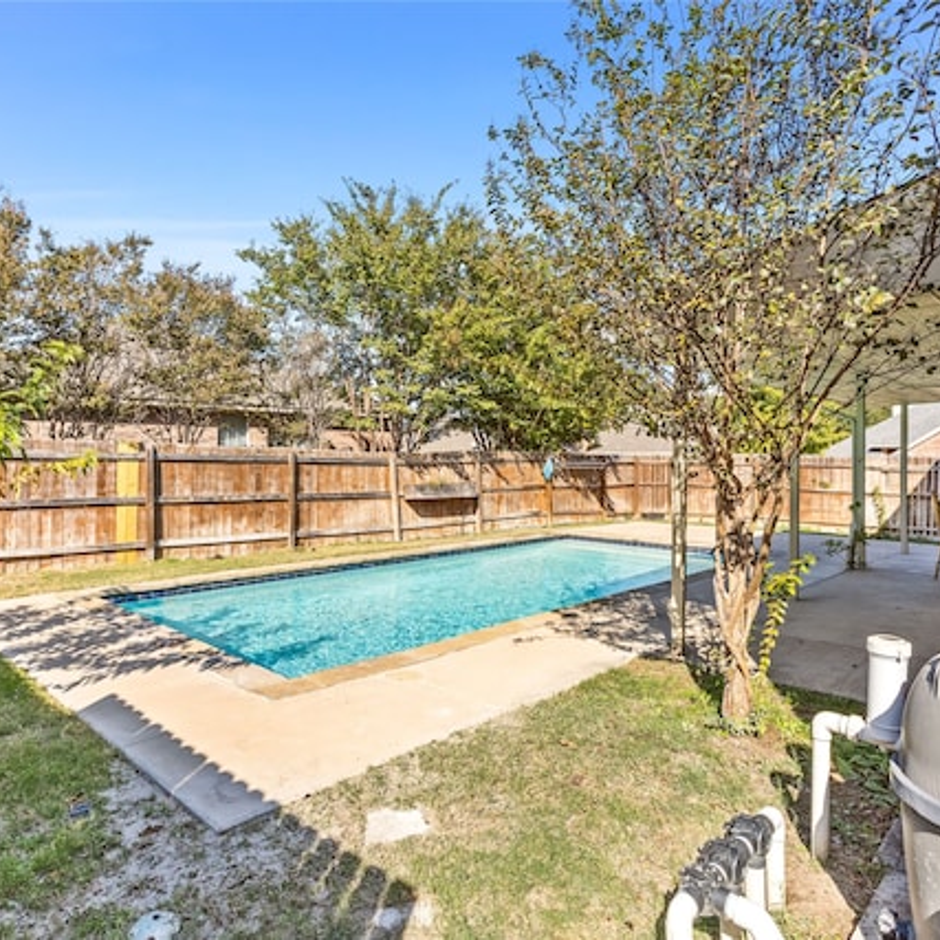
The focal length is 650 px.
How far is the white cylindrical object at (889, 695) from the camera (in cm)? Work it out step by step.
Edges: (889, 634), (889, 744)
Physical span ≈ 36.6 cm
Span in the image = 744 - 634 = 110 px
Distance = focal length * physical span / span in the image = 650 * 36.6 / 110 = 216.3 cm
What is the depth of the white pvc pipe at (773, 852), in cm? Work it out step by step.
Edges: (771, 806), (779, 910)
Physical span ≈ 35.2 cm
Span in the image = sqrt((779 - 771)^2 + (910 - 806)^2) = 104 px
Distance = focal length * physical span / span in the image = 650 * 35.2 / 104 = 220.0 cm
